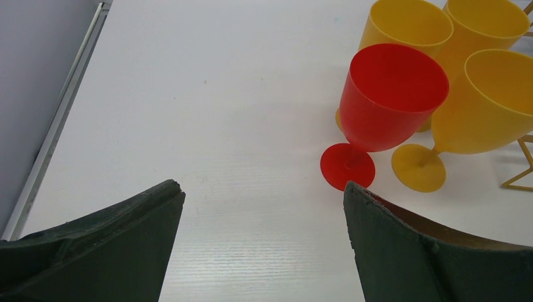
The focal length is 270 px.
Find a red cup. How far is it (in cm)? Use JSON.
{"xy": [396, 86], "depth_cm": 27.0}
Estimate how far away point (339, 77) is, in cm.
45.7
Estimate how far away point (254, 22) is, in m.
0.520
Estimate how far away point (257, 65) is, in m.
0.463
